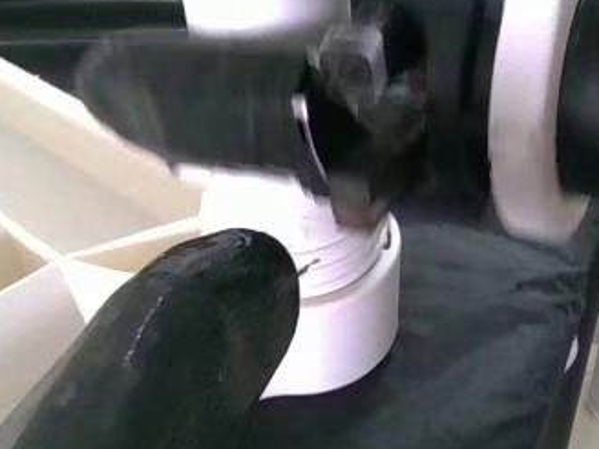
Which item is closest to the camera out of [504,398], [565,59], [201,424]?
[201,424]

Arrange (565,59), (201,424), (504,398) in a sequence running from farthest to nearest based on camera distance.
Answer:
(504,398), (565,59), (201,424)

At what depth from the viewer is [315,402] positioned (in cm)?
25.3

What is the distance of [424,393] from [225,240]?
17.3cm

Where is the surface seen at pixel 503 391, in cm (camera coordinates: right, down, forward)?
(7.0, 5.8, 24.5)

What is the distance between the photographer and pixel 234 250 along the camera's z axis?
0.09m

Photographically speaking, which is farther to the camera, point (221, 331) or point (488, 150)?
point (488, 150)

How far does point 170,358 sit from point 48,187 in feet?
0.81

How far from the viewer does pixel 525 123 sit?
109mm

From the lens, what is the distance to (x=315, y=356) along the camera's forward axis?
0.774 feet

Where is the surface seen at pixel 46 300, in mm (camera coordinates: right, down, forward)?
(-76, 23, 232)

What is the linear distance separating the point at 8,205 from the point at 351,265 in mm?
147

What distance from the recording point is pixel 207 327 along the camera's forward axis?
0.08 meters

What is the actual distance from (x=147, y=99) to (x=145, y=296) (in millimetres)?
62

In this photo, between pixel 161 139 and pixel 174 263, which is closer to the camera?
pixel 174 263

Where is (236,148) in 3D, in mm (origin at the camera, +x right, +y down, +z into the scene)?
(-10, -13, 125)

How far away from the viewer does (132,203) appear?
283 mm

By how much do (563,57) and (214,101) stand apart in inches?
2.25

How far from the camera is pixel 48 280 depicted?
231 millimetres

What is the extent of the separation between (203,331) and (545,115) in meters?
0.06

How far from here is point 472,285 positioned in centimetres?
29.1

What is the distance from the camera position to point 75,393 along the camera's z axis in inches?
2.56

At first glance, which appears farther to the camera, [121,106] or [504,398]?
[504,398]
